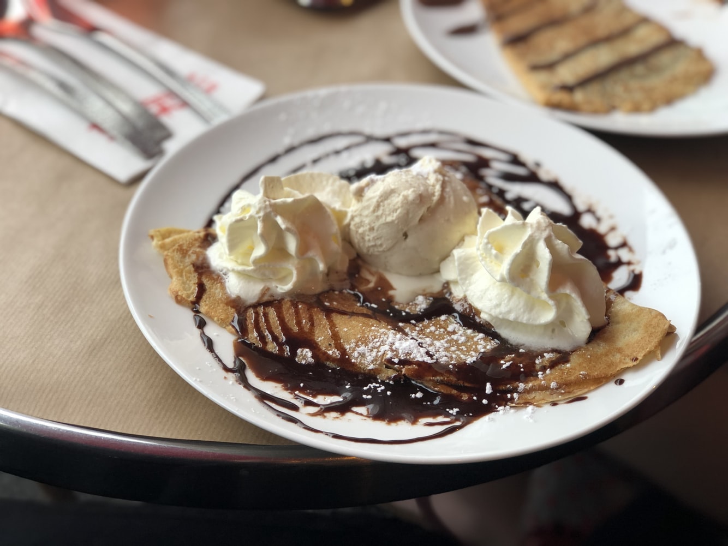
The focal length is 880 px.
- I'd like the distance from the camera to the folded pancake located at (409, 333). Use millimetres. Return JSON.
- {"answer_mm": 384}
